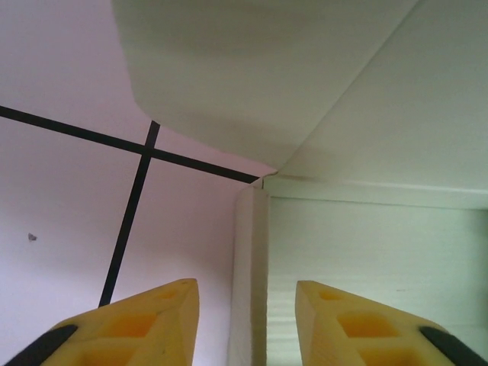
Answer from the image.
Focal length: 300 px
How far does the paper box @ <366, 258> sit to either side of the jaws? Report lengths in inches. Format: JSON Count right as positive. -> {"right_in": 2.2}
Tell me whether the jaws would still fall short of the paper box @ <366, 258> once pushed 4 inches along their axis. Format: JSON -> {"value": false}
